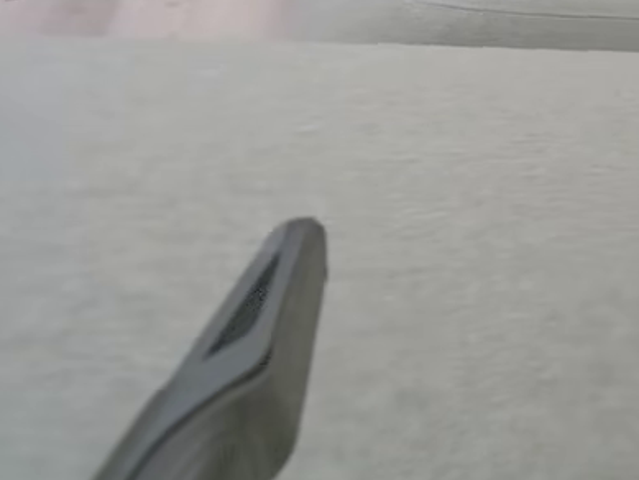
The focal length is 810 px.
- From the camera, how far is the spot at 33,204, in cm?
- around 26.0 cm
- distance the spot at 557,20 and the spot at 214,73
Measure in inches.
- around 11.5 in
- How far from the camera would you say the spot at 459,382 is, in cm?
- around 20.2 cm
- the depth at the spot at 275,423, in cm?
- around 8.8 cm
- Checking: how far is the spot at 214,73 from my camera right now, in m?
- around 0.341 m
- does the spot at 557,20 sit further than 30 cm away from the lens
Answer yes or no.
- yes
